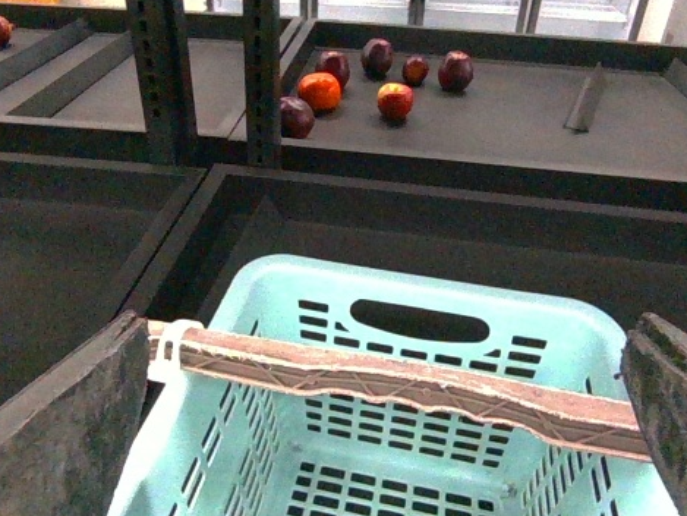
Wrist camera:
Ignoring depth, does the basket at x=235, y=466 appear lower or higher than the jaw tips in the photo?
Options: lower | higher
lower
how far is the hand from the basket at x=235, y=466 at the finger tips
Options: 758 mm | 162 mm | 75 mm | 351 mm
351 mm
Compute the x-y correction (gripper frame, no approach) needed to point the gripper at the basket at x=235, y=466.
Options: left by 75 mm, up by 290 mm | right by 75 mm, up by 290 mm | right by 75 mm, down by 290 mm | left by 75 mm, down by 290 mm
left by 75 mm, down by 290 mm
